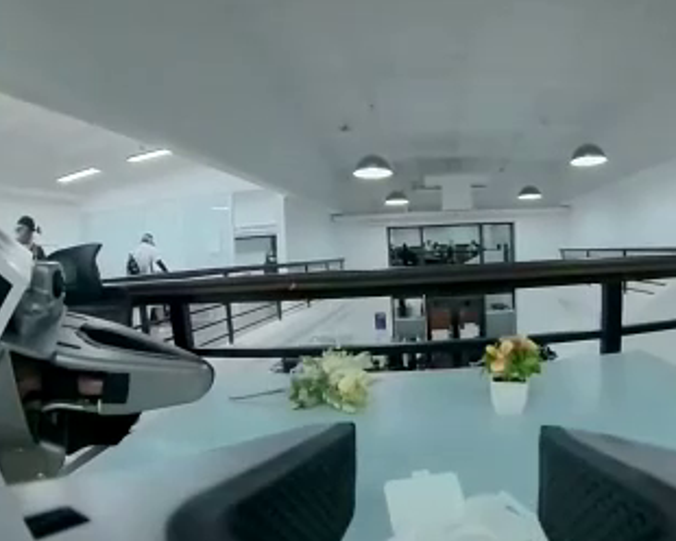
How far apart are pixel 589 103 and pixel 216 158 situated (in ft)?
16.61

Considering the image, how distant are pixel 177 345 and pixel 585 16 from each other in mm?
4100

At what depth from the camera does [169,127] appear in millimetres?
3084

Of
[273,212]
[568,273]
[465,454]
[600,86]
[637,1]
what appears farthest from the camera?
[273,212]

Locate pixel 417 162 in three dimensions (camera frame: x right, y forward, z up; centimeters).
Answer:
(148.3, 618.0, 214.2)

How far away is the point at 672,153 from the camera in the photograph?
8.334 feet

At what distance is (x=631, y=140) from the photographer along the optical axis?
3.23 m

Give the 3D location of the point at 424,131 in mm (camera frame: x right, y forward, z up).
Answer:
(1338, 5139, 2336)

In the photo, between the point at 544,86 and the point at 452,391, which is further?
the point at 544,86

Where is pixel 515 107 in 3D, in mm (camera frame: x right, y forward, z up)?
(2478, 4060, 2464)

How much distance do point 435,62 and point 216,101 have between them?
8.131ft

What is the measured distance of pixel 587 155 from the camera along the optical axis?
10.390ft

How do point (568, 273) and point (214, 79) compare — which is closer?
point (568, 273)

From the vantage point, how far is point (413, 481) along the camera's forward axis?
29.0 cm

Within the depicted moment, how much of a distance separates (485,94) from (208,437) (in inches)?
190.52

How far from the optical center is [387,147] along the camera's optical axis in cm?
573.9

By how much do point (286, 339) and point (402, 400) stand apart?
3.73m

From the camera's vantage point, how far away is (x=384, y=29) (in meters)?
2.96

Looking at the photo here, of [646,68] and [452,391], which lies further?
[646,68]

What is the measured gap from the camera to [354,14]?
2.78m

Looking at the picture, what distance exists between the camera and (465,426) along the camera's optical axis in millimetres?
495

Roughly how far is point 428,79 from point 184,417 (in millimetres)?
4335

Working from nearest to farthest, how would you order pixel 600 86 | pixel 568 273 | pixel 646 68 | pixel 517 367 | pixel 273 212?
pixel 517 367 → pixel 568 273 → pixel 646 68 → pixel 600 86 → pixel 273 212
